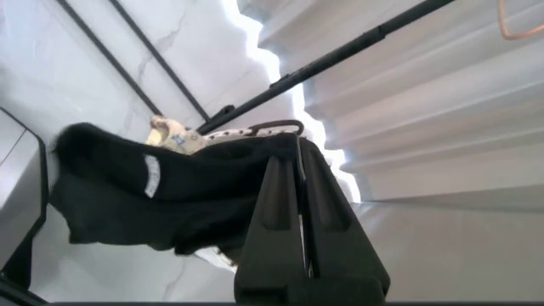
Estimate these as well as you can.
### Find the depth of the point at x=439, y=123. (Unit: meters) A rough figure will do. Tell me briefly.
Along the camera's viewing axis, the point at x=439, y=123 is 1.12m out.

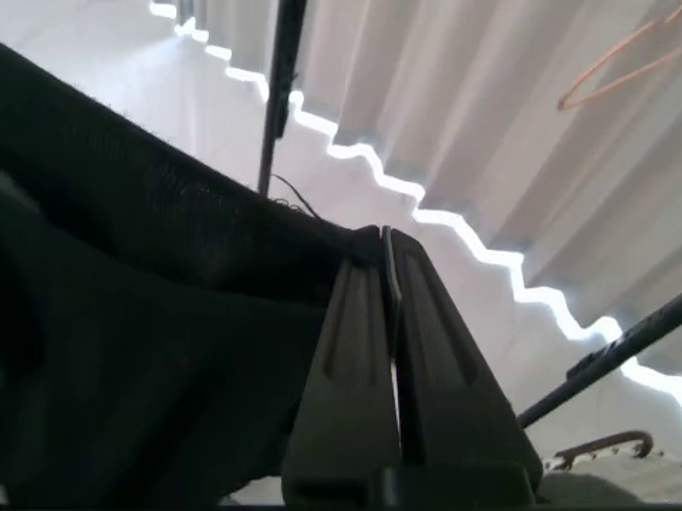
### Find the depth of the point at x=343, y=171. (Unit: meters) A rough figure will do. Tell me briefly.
Along the camera's viewing axis, the point at x=343, y=171 is 1.56m out.

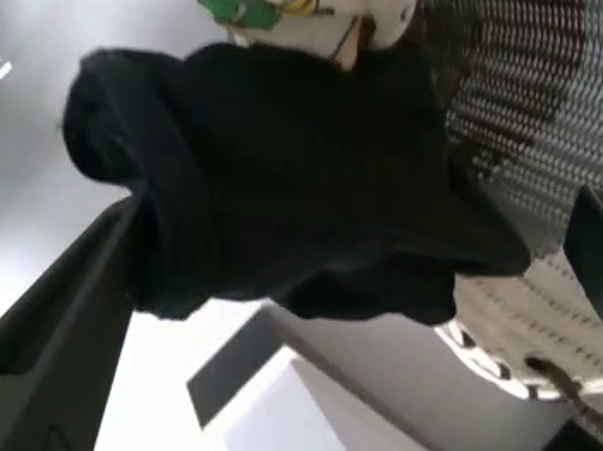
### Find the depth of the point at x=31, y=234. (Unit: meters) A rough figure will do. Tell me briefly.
Along the camera's viewing axis, the point at x=31, y=234 is 0.59m out.

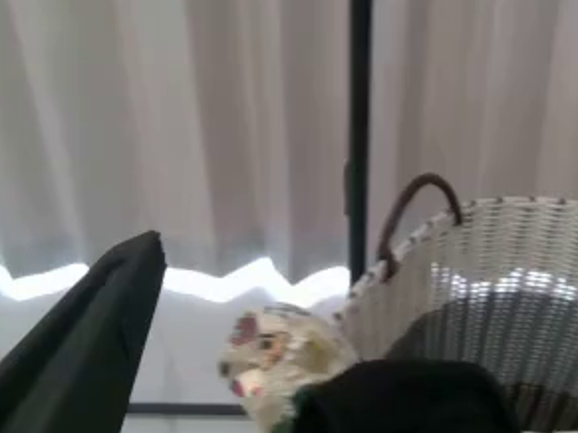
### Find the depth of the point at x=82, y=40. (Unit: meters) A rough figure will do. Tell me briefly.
Along the camera's viewing axis, the point at x=82, y=40 is 1.32m out.

